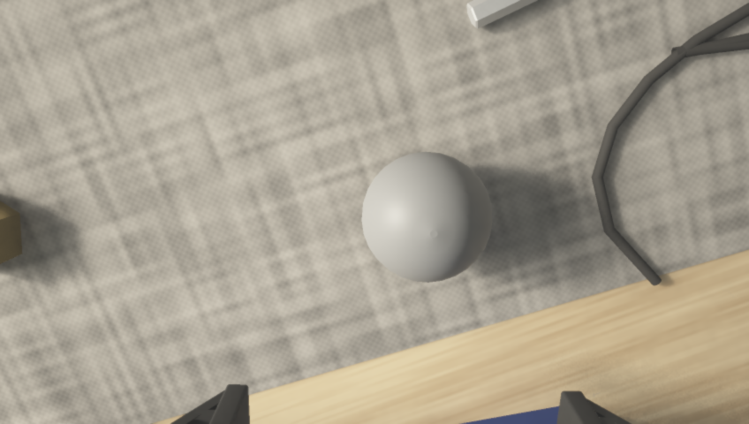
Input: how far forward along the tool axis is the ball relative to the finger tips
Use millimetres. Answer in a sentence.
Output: The ball lies ahead of the gripper tips, along the gripper axis, by 26 mm.
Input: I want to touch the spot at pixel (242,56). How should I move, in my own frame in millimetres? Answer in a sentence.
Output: The move that takes the tool tip to the spot at pixel (242,56), in its own frame, is 50 mm to the left, 83 mm up and 68 mm forward.
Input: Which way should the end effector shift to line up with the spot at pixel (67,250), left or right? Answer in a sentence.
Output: To line up with the spot at pixel (67,250), the gripper must shift left.
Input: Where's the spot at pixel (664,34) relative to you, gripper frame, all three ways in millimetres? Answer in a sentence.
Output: To land the fingertips on the spot at pixel (664,34), translate the gripper 87 mm to the right, 90 mm up and 67 mm forward.
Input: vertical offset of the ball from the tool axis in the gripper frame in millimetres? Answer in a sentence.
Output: In the gripper's frame, the ball sits relative to its pointing line, up or down, at 41 mm up.
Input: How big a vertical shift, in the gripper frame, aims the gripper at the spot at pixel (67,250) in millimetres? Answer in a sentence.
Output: The up/down move of the end effector in its own frame that lines it up with the spot at pixel (67,250) is 17 mm up.
